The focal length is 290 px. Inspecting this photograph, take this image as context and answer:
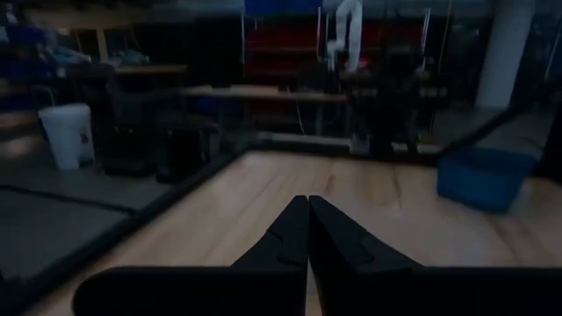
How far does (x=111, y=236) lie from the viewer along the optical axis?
0.400m

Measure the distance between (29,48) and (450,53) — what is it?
21.261 feet

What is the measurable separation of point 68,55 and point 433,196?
4088 mm

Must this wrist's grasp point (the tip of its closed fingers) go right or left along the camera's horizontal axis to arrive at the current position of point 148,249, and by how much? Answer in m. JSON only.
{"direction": "left", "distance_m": 0.198}

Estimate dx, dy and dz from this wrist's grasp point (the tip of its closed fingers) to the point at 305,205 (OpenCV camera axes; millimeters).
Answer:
(-3, -4, -15)

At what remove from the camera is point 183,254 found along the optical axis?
1.269 ft

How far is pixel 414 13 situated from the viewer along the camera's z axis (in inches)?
149.28

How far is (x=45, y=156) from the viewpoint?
3318 millimetres

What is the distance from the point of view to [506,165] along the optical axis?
1.923 feet

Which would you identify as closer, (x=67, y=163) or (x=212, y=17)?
(x=67, y=163)

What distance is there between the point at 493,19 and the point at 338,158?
5.353 metres

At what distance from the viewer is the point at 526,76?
4.567m

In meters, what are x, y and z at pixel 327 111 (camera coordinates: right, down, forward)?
(0.475, -0.533, 3.060)

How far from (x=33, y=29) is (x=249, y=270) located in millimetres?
5633

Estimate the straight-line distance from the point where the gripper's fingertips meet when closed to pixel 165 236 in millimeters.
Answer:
378

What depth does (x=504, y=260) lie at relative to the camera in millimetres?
371

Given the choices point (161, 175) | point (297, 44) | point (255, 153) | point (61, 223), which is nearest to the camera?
point (255, 153)

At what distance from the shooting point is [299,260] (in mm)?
61

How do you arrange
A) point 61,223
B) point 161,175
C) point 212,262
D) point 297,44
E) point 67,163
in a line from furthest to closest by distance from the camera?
point 297,44 > point 67,163 > point 161,175 > point 61,223 > point 212,262

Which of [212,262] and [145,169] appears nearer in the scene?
[212,262]

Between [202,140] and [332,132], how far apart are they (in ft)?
4.665

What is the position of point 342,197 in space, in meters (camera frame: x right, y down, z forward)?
(0.115, 0.070, 0.547)

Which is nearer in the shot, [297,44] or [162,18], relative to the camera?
[297,44]

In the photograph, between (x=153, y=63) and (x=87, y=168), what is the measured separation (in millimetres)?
1540

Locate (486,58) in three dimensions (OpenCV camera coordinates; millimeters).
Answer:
(3349, -1680, 4617)

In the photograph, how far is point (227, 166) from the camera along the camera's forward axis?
0.705m

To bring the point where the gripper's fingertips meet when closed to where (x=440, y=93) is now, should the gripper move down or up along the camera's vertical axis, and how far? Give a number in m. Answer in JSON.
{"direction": "up", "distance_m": 0.144}
